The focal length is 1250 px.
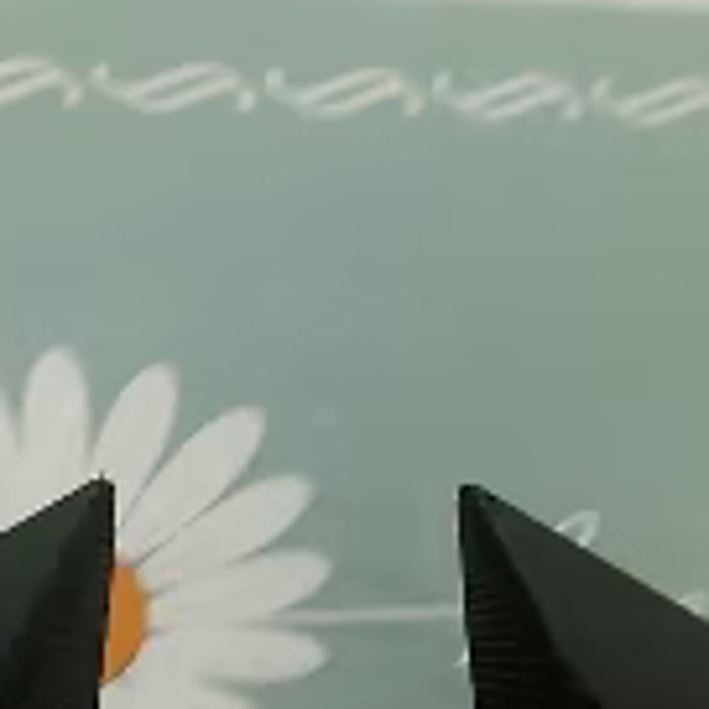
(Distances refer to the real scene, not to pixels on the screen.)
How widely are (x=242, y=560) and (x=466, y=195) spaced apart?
97 mm

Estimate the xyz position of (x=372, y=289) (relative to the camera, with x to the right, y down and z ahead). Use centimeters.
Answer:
(0.4, -1.4, 27.6)

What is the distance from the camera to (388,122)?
26.7 cm

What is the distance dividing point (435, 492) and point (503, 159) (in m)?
0.078

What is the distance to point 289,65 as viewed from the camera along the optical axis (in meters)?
0.260

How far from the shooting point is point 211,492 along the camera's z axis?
0.920 ft

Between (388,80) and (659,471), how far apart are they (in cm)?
11.4

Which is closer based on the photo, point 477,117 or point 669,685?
point 669,685

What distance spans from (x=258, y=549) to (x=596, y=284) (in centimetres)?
9.8

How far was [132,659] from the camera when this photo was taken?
285mm

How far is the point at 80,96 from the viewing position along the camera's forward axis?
0.254 metres

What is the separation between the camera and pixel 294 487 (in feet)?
0.932

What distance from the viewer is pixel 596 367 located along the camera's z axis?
0.291m

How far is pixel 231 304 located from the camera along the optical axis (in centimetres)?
27.1

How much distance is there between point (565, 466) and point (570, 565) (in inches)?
7.95

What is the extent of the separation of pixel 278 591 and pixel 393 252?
3.25 inches

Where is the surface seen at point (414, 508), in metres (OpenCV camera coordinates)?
(0.014, 0.036, 0.291)

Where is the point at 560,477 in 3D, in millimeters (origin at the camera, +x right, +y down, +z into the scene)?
(48, 29, 297)

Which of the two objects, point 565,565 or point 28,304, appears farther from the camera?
point 28,304

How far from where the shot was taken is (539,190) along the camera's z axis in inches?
10.93
